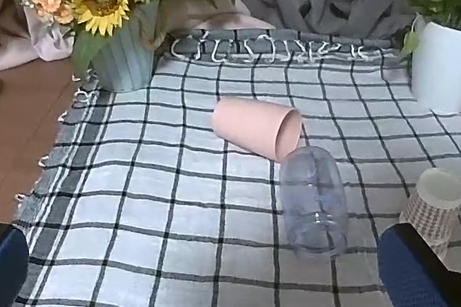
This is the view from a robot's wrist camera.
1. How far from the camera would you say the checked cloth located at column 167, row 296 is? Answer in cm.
38.5 cm
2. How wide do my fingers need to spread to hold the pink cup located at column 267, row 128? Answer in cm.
6.6 cm
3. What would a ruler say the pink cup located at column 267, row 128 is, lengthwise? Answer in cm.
12.3 cm
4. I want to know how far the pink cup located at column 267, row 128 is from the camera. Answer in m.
0.527 m
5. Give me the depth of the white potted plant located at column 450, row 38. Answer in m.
0.564 m
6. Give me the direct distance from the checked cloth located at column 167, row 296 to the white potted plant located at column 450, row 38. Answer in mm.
536 mm
